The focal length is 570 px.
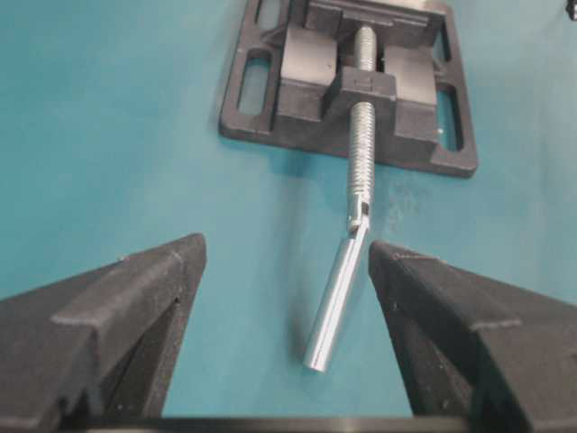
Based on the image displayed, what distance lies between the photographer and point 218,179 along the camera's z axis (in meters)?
0.313

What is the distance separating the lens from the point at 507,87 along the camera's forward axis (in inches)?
15.76

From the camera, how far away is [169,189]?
0.304 metres

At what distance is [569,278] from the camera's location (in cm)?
31.2

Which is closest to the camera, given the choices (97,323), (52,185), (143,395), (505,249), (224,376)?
(97,323)

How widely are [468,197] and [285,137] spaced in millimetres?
112

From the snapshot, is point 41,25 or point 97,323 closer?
point 97,323

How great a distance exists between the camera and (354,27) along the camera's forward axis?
13.88 inches

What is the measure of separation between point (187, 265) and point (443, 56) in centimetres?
32.9

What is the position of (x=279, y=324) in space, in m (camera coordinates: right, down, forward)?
(0.000, 0.052, 0.269)

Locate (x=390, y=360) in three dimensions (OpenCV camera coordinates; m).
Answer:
(0.052, 0.069, 0.267)

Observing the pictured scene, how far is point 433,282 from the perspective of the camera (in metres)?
0.118

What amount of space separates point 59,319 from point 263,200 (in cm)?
22.1

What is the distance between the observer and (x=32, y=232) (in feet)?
0.908

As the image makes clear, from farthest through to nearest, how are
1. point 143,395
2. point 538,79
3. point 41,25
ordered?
point 538,79, point 41,25, point 143,395

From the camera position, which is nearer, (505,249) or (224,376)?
(224,376)

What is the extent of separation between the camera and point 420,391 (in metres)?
0.126

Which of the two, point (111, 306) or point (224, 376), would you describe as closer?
point (111, 306)

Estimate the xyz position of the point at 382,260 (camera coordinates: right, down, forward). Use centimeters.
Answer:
(2.7, 1.2, 15.1)

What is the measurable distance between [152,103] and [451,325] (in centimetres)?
26.9

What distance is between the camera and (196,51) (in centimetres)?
37.1

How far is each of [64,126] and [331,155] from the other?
5.96 inches

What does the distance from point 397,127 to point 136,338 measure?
0.811 feet
